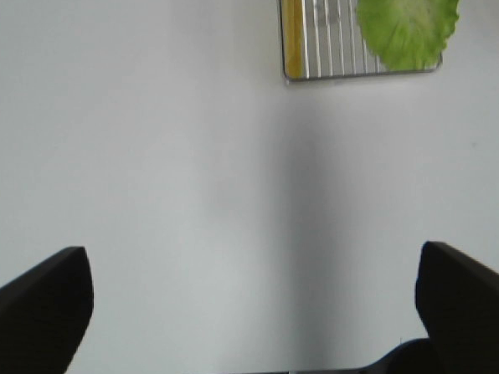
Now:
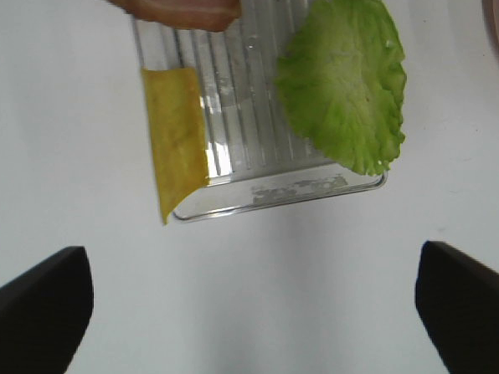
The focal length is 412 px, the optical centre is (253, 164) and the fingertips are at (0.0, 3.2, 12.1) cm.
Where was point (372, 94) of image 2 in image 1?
[433, 3]
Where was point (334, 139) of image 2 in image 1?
[398, 54]
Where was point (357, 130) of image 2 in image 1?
[417, 42]
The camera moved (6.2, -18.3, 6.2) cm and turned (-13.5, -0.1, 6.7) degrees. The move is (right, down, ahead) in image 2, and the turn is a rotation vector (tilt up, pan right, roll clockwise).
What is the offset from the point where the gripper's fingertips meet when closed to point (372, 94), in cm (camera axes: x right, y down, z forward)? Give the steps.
Same point in image 1: (433, 3)
Lens distortion: small
Without the rotation = (433, 3) rotated by (13.5, 0.1, -6.7) degrees = (430, -147)
Parallax in y = -147 − 94 = -241 px
Pixels from centre = -147 − 164 = -311 px
Depth = (focal length × move down − pixels from centre × move ahead) / parallax = (412 × (-18.3) − (-311) × 6.2) / (-241) = (-7539.6 − (-1928.2)) / (-241) = -5611.4 / (-241) = 23.3 cm
Right of the camera = (x − centre x) × depth / focal length = (372 − 253) × 23.3 / 412 = 6.7 cm
Down from the camera = (y − centre y) × depth / focal length = (94 − 164) × 23.3 / 412 = -4.0 cm
Offset = (right, down, depth) − fingertips = (6.7, -4.0, 23.3) − (0.0, 3.2, 12.1) = (6.7, -7.2, 11.2) cm
Would the fingertips close on that exact spot? no
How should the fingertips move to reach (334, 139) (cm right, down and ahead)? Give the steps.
Same point in image 1: (398, 54)
Lens distortion: small
Without the rotation = (398, 54) rotated by (13.5, 0.1, -6.7) degrees = (393, -78)
Parallax in y = -78 − 139 = -217 px
Pixels from centre = -78 − 164 = -242 px
Depth = (focal length × move down − pixels from centre × move ahead) / parallax = (412 × (-18.3) − (-242) × 6.2) / (-217) = (-7539.6 − (-1500.4)) / (-217) = -6039.2 / (-217) = 27.8 cm
Right of the camera = (x − centre x) × depth / focal length = (334 − 253) × 27.8 / 412 = 5.5 cm
Down from the camera = (y − centre y) × depth / focal length = (139 − 164) × 27.8 / 412 = -1.7 cm
Offset = (right, down, depth) − fingertips = (5.5, -1.7, 27.8) − (0.0, 3.2, 12.1) = (5.5, -4.9, 15.7) cm
Would the fingertips close on that exact spot? no
